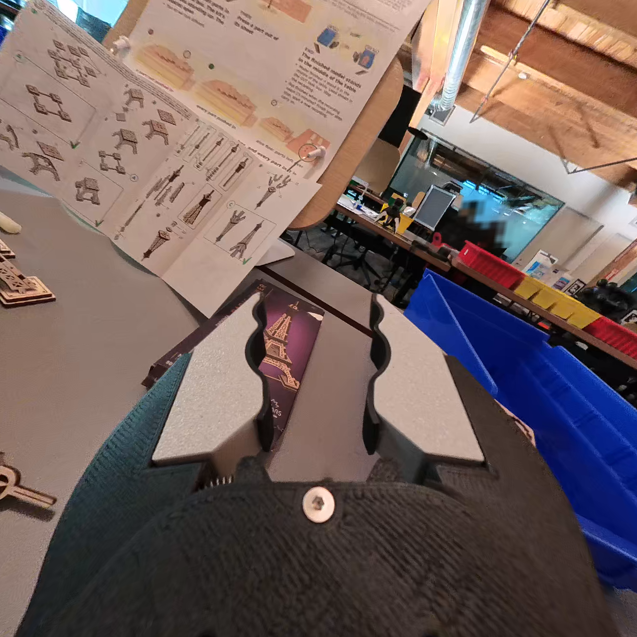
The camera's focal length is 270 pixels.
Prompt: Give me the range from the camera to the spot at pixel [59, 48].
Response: ~27.0 centimetres

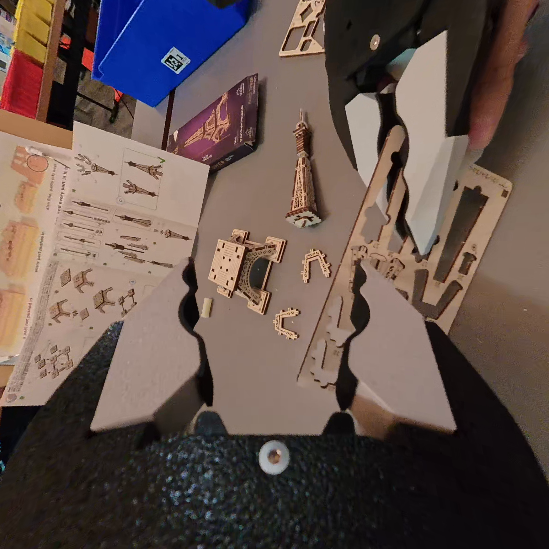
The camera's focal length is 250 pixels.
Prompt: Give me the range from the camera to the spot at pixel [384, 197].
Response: ~15.9 centimetres

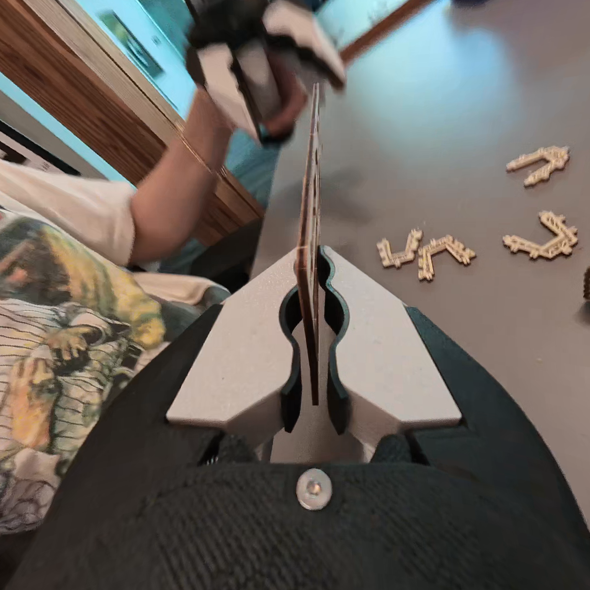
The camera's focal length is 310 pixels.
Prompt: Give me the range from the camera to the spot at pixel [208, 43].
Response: ~24.0 centimetres

